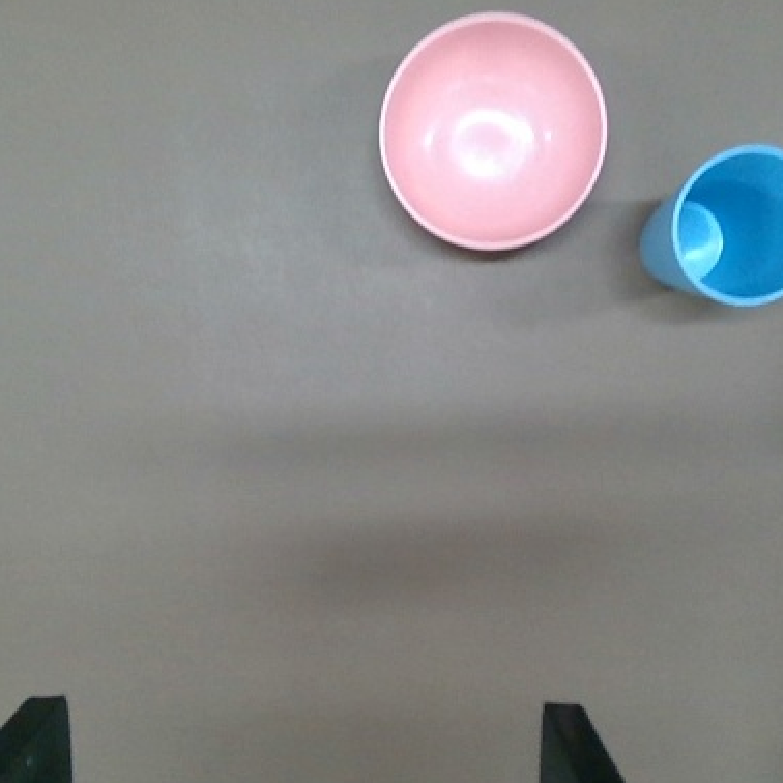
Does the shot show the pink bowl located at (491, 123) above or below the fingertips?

above

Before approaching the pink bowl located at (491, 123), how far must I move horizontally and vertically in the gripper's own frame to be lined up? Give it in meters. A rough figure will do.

0.09 right, then 0.21 up

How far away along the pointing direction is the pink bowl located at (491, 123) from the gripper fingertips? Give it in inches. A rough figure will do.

15

